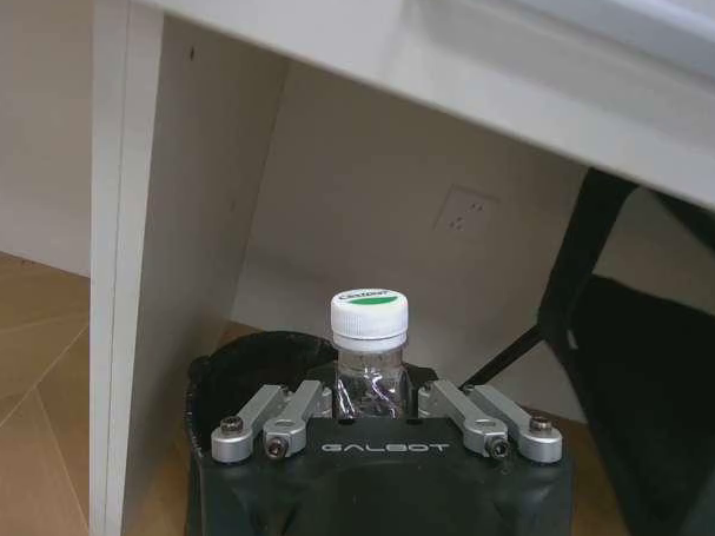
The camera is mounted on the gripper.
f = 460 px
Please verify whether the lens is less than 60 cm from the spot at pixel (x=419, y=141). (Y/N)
N
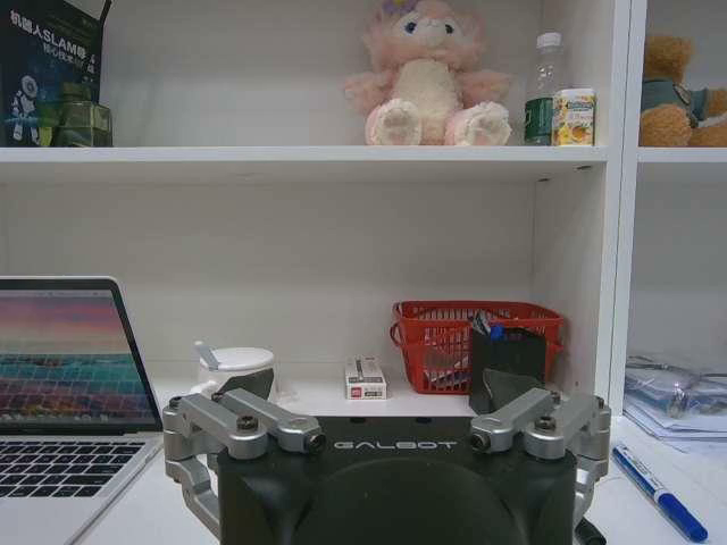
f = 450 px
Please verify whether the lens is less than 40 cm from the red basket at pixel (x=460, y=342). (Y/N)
N
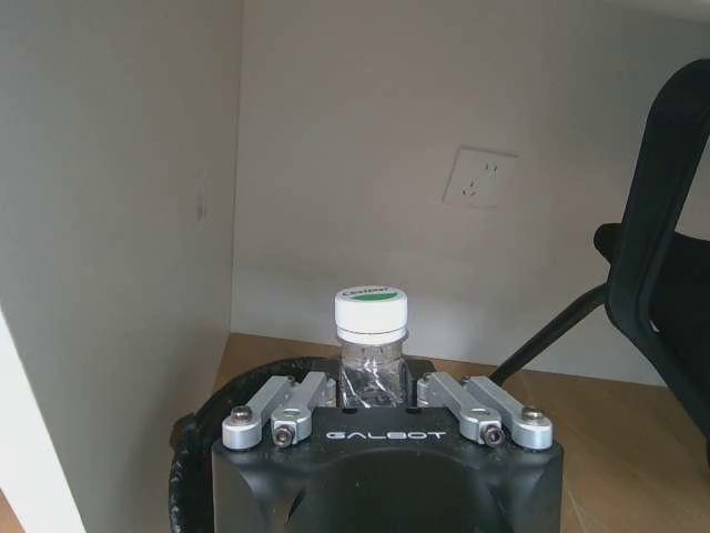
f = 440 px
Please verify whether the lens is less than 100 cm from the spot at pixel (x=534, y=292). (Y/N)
Y
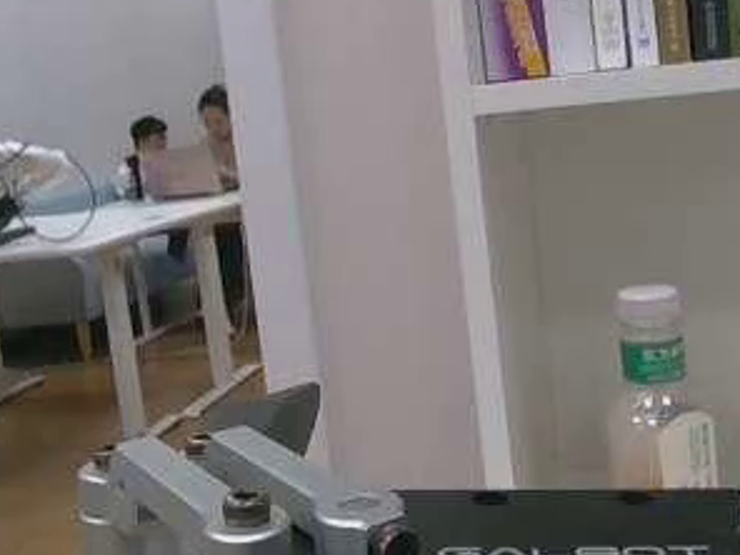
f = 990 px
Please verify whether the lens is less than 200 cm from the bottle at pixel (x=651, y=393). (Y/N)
Y
